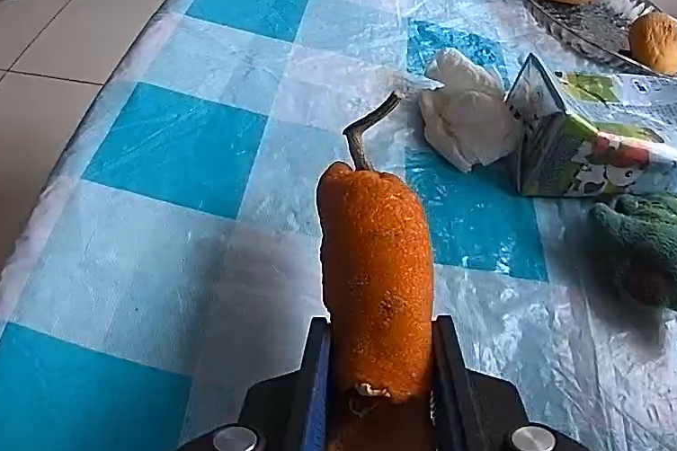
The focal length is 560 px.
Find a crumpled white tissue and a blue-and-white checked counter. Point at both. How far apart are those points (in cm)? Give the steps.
Crumpled white tissue: at (463, 113), depth ≈ 22.0 cm
Blue-and-white checked counter: at (191, 149), depth ≈ 18.9 cm
Gap across the image ≈ 10.2 cm
Depth gap = 22.0 − 18.9 = 3.1 cm
Straight-line distance = √(gap across the image² + depth gap²) = √(10.2² + 3.1²) = 10.7 cm
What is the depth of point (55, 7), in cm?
96.2
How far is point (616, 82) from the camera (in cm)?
24.2
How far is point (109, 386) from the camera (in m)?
0.12
